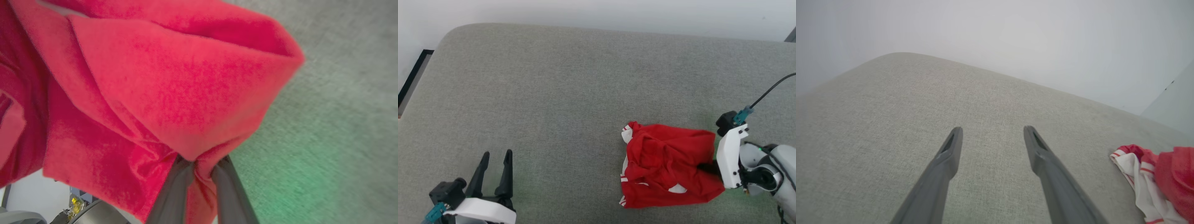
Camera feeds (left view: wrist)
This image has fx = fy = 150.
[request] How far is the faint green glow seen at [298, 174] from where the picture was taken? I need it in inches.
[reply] 3.5 inches
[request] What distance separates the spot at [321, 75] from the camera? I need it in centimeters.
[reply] 7.9 centimeters
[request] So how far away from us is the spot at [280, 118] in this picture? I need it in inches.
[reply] 3.4 inches
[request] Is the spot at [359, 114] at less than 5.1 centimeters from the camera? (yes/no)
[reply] no
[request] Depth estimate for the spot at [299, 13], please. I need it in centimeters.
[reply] 7.8 centimeters
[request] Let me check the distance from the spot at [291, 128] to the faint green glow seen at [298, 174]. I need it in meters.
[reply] 0.028 meters
